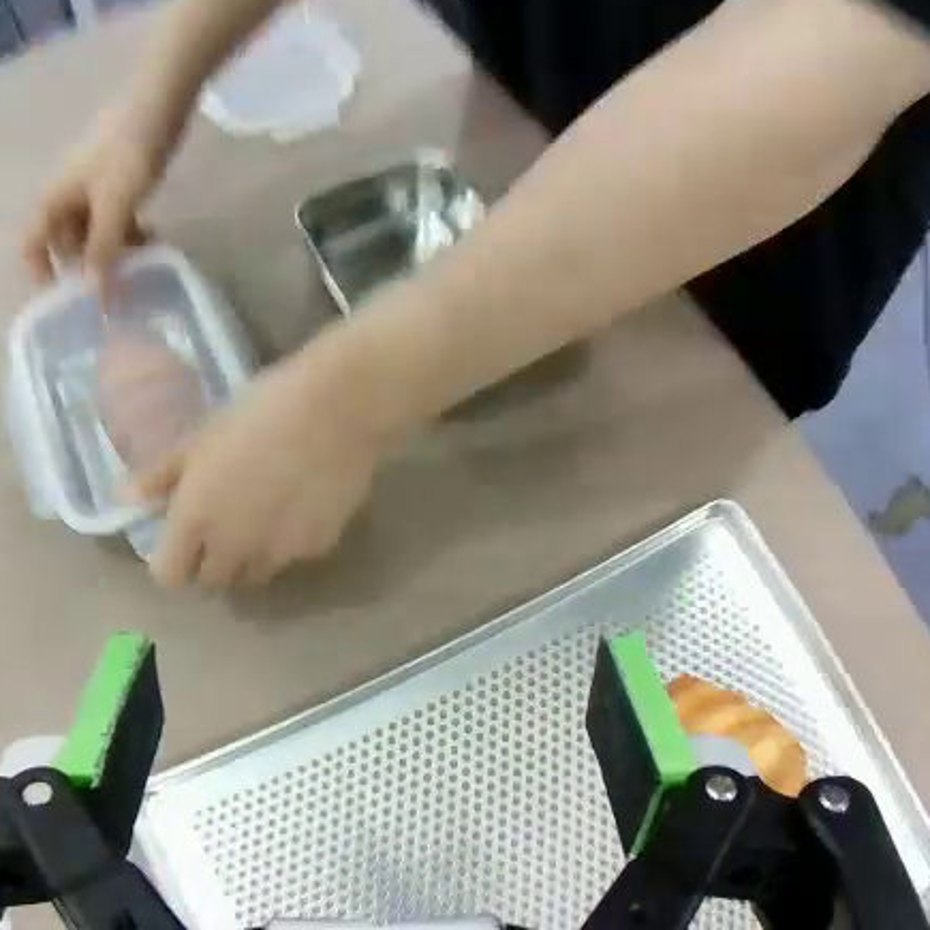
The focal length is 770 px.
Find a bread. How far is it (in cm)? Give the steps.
Pixel: (150, 394)
Edges: (105, 424), (176, 353)
Apparent size = sqrt((176 - 105)^2 + (424 - 353)^2) = 100 px
True size: about 6.6 cm
Distance from the camera = focal length * true size / apparent size = 770 * 6.6 / 100 = 50.8 cm
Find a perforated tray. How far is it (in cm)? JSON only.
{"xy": [441, 792], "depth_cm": 39.0}
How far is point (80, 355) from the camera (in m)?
0.538
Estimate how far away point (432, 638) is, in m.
0.435
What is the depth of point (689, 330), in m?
0.527
